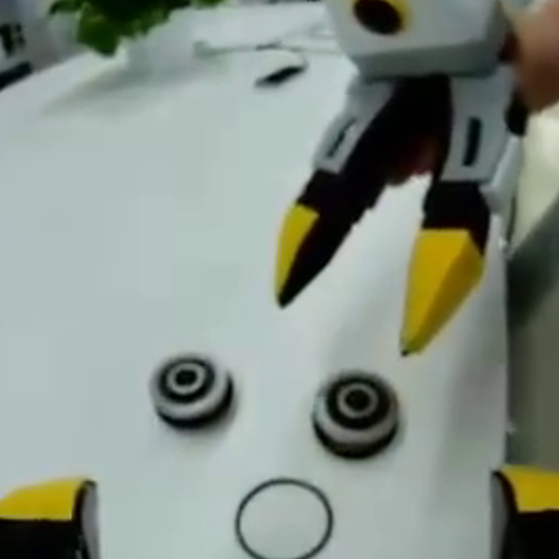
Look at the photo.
Q1. Determine whether the small metal wheel at pixel [354, 415] is narrower than 20 mm. Answer in JSON.
A1. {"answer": false}

